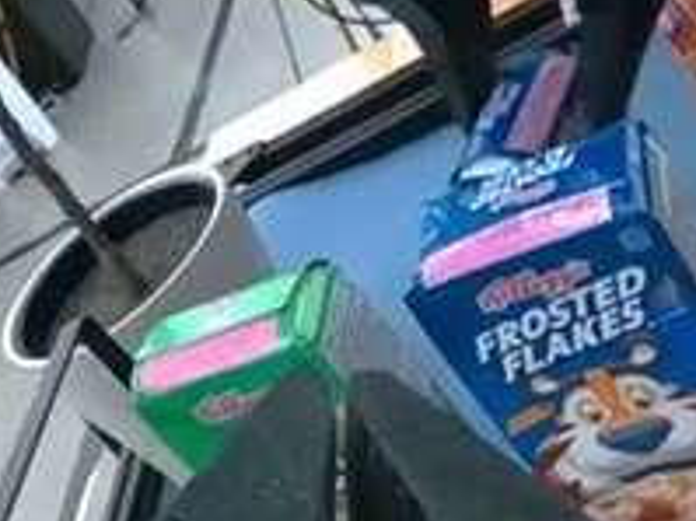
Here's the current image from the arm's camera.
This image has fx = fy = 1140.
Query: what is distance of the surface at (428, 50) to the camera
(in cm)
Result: 45.6 cm.
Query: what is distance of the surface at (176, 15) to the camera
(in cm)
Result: 445.2 cm.
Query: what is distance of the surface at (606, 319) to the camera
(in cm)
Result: 31.0 cm.
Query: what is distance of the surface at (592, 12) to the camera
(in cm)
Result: 40.1 cm.
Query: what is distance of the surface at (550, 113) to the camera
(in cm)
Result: 42.3 cm.
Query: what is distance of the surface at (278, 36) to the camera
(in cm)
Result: 365.4 cm.
